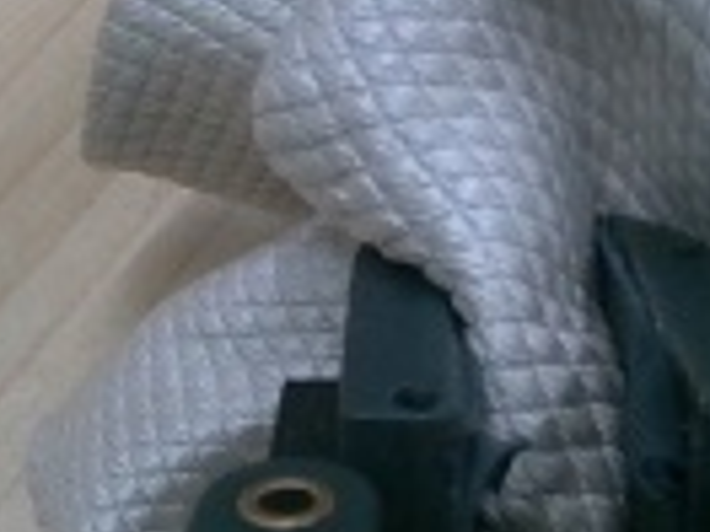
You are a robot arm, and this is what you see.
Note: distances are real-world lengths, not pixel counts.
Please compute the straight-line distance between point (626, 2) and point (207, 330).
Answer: 44 millimetres.
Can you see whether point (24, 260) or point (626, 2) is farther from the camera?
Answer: Point (24, 260).
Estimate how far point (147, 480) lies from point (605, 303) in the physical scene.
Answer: 41 millimetres.
